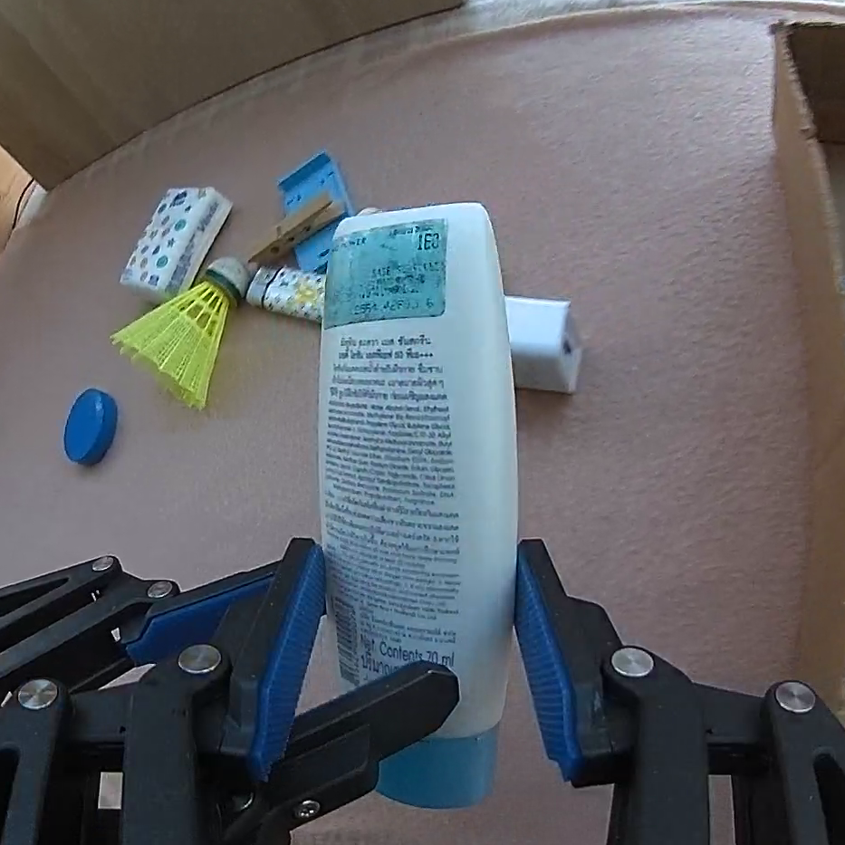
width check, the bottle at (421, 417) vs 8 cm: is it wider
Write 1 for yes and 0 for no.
0

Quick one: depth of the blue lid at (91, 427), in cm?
~31.0 cm.

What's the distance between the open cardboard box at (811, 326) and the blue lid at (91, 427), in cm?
~37.4 cm.

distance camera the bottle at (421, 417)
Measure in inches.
~4.3 in.

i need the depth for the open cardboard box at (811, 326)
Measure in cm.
~15.3 cm.

